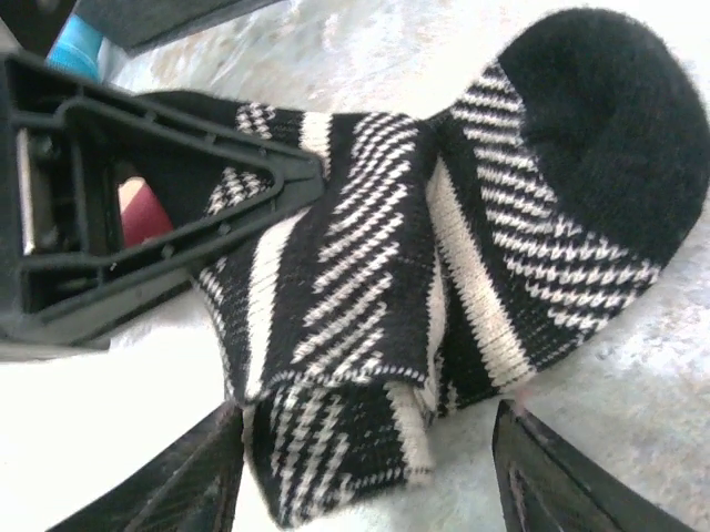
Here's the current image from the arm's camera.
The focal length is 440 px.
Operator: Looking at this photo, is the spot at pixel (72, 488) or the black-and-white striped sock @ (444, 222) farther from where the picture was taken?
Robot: spot at pixel (72, 488)
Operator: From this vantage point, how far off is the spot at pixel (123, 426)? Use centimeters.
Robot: 17.7
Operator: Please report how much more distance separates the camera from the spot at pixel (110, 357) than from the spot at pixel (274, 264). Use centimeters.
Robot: 9.8
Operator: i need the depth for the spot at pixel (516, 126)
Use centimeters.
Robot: 11.2
